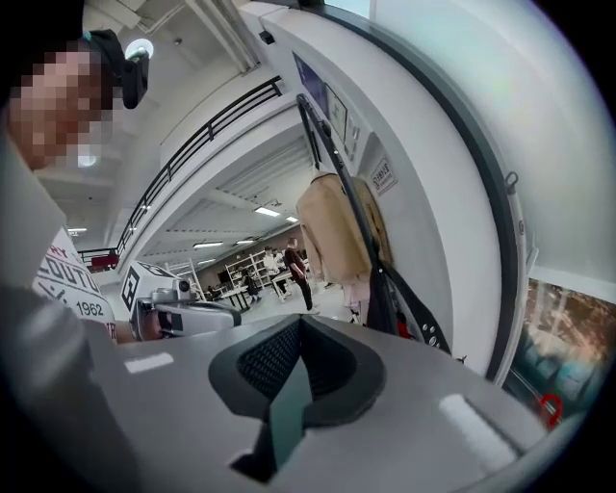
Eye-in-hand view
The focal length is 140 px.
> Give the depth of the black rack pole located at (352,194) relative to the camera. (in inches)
12.5 in
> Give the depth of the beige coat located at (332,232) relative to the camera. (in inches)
36.1 in
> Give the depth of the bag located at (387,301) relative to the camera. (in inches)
12.2 in
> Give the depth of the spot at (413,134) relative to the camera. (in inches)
12.0 in
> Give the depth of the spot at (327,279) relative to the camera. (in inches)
39.7 in
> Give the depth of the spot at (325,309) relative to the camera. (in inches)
105.0 in
